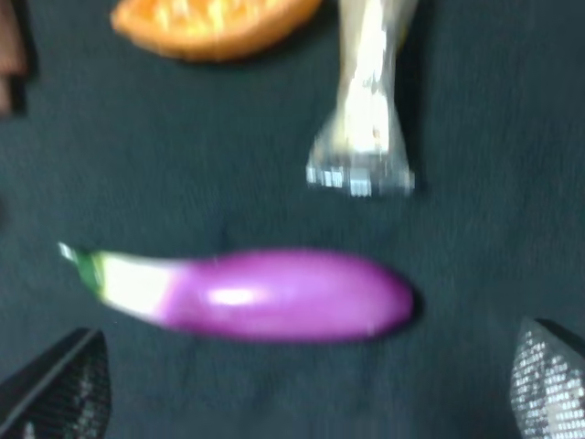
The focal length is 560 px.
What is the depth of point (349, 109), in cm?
28.8
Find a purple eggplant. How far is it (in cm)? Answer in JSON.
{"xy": [260, 294], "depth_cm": 29.0}
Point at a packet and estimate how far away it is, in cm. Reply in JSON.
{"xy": [358, 159], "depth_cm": 29.4}
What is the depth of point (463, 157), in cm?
31.3
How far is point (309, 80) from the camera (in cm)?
32.2
